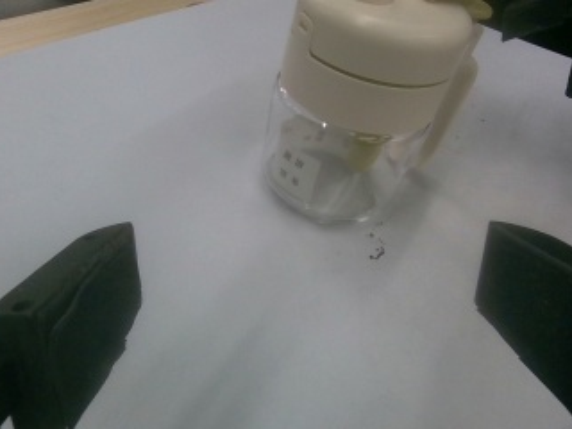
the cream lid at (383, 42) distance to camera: 151 millimeters
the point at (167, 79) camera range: 303 millimeters
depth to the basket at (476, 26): not visible
